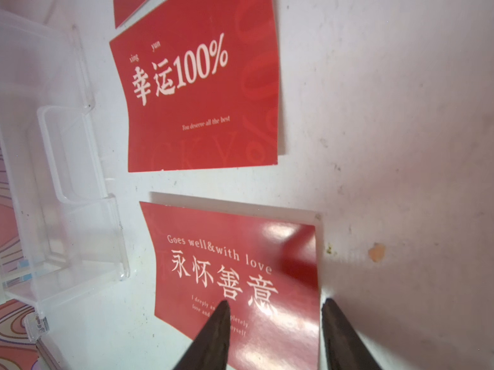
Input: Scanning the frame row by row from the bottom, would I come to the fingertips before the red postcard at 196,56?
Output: yes
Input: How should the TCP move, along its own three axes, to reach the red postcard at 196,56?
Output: 4.8 cm left, then 9.7 cm up, then 8.0 cm forward
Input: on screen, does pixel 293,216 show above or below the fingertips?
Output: above
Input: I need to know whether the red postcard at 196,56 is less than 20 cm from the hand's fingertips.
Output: yes
